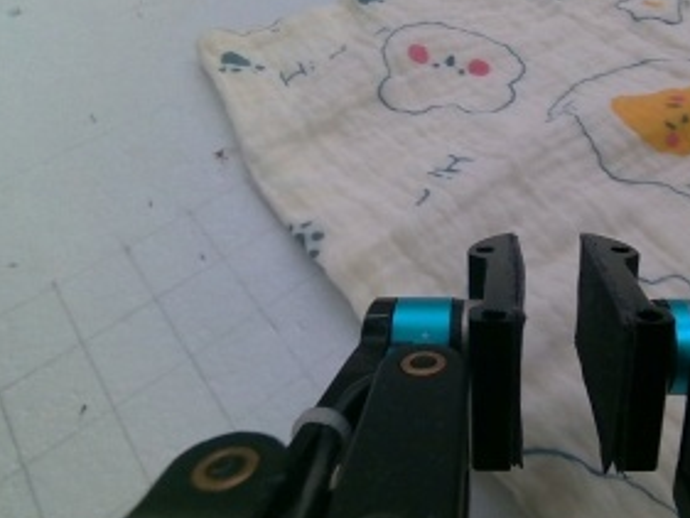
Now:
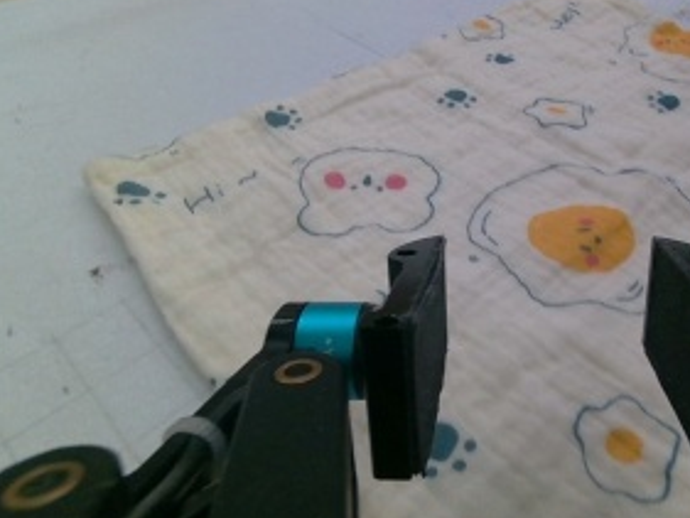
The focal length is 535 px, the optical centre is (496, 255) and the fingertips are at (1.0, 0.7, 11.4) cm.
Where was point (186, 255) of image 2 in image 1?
[274, 118]
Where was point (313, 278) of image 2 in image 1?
[388, 148]
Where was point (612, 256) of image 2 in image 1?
out of view
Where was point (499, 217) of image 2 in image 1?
[582, 106]
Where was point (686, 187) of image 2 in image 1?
out of view
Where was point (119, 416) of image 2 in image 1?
[250, 282]
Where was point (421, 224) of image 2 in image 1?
[500, 107]
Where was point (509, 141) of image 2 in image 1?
[600, 35]
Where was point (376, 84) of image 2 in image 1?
out of view
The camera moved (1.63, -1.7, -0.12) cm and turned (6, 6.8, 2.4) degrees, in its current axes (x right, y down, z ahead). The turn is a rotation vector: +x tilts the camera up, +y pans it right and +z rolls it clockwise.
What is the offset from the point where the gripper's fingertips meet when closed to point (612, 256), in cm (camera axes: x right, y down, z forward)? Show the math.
Match in image 1: out of view, so can't triangulate
Depth by eye ≈ 18.8 cm
Right of the camera = (x - centre x) · depth / focal length = (612 - 496) · 18.8 / 535 = 4.1 cm
Down from the camera = (y - centre y) · depth / focal length = (256 - 255) · 18.8 / 535 = 0.0 cm
Offset = (right, down, depth) - fingertips = (4.1, 0.0, 18.8) - (1.0, 0.7, 11.4) = (3.1, -0.7, 7.4) cm
If I closed now, would that point be between the fingertips? no
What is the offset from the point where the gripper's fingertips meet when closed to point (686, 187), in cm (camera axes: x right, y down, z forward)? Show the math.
Match in image 1: out of view, so can't triangulate
Depth by eye ≈ 21.7 cm
Right of the camera = (x - centre x) · depth / focal length = (686 - 496) · 21.7 / 535 = 7.7 cm
Down from the camera = (y - centre y) · depth / focal length = (187 - 255) · 21.7 / 535 = -2.8 cm
Offset = (right, down, depth) - fingertips = (7.7, -2.8, 21.7) - (1.0, 0.7, 11.4) = (6.7, -3.5, 10.3) cm
If I closed now, would that point be between the fingertips? no
